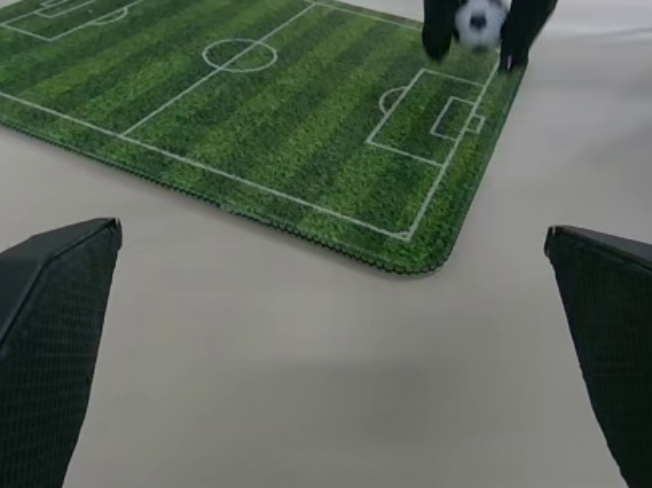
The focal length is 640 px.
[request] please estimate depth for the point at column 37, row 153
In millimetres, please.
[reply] 202 mm.
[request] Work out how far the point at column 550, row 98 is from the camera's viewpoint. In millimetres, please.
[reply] 277 mm.
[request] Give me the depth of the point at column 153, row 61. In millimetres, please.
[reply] 258 mm.
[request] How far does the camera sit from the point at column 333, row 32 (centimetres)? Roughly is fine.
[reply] 30 cm.
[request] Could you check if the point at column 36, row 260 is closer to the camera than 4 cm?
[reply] No.
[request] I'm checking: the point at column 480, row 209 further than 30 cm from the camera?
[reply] No.
